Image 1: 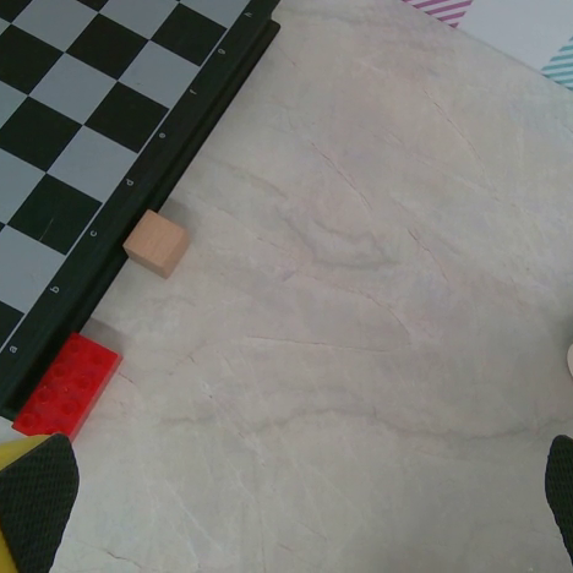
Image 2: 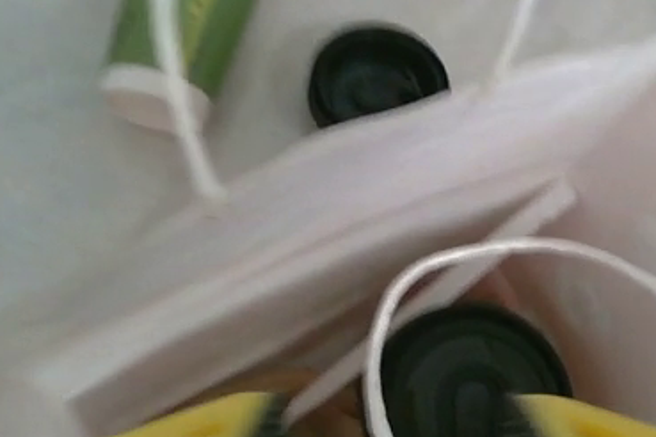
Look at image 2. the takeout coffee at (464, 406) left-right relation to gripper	Right
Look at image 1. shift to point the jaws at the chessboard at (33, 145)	Left 17.2 cm and up 1.8 cm
